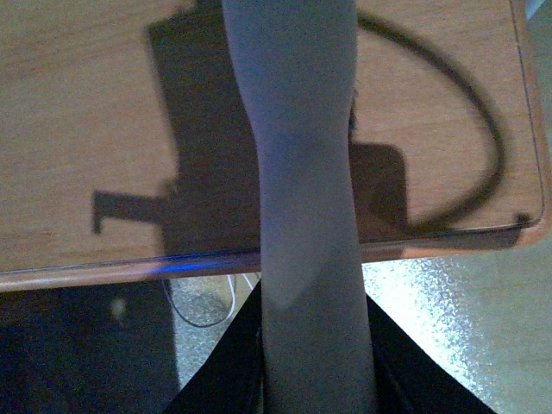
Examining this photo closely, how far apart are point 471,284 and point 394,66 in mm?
595

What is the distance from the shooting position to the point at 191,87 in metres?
0.162

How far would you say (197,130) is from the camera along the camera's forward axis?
16.0 cm

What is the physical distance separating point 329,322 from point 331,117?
0.046 meters

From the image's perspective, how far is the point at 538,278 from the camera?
0.594m

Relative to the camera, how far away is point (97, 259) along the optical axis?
168 mm

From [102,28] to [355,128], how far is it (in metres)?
0.142

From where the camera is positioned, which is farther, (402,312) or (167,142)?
(402,312)

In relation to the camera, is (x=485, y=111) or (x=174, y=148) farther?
(x=174, y=148)

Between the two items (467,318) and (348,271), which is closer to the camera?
(348,271)

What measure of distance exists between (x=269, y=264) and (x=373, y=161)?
83mm

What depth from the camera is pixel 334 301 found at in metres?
0.071

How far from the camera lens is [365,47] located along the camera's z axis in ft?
0.473

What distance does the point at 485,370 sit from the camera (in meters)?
0.600

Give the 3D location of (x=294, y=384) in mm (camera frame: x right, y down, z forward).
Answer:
(4, 34, 68)

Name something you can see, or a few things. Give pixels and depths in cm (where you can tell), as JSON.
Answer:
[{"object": "thin cable", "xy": [203, 326]}, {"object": "brush handle", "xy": [306, 216], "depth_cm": 7.4}, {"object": "speckled floor", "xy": [448, 311], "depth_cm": 62.0}]

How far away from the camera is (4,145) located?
0.608 feet

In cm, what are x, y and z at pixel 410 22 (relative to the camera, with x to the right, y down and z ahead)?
(5.5, -7.8, 14.0)
